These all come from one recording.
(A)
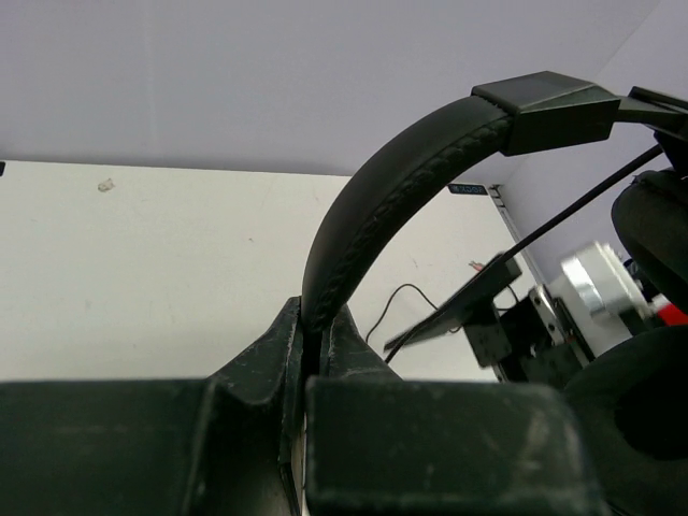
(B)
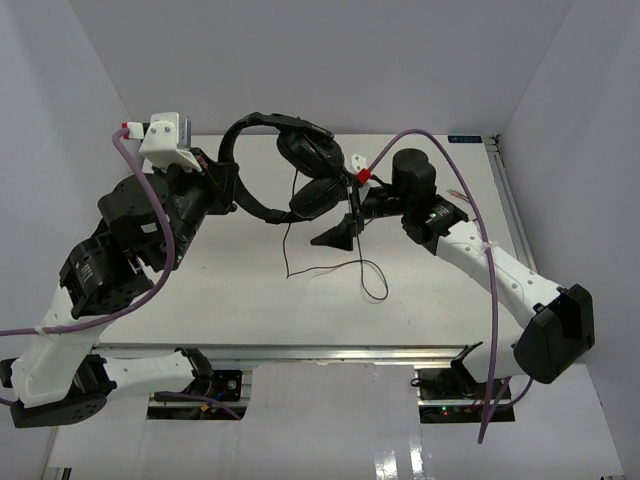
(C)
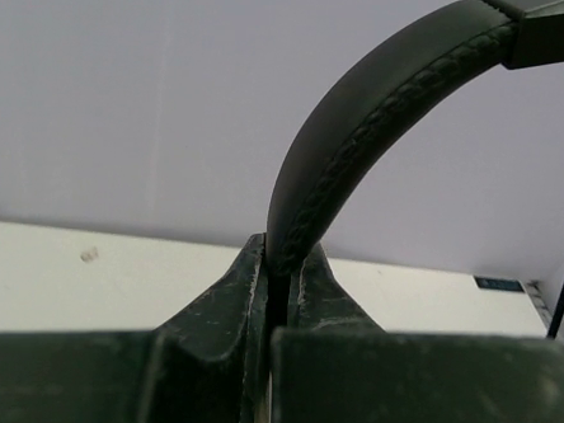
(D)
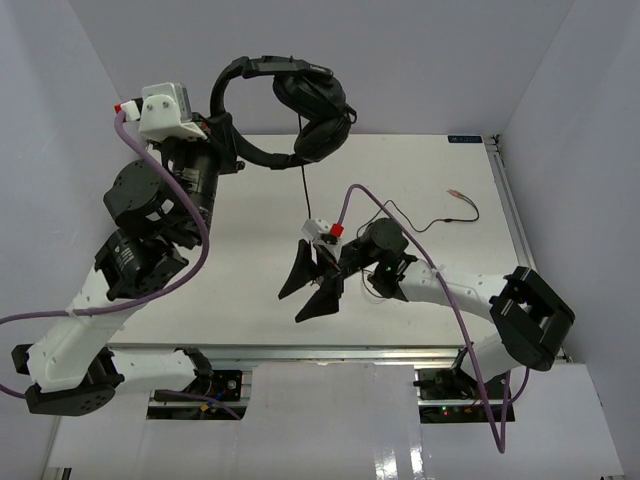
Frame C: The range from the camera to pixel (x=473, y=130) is 30.3 inches.
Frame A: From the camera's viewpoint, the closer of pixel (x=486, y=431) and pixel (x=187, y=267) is pixel (x=486, y=431).
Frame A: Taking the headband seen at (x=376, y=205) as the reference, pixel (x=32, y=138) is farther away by 23.2 inches.
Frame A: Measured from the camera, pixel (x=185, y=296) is 25.7 inches away.
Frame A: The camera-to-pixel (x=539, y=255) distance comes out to 38.0 inches.
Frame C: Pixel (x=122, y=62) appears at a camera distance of 26.2 inches.
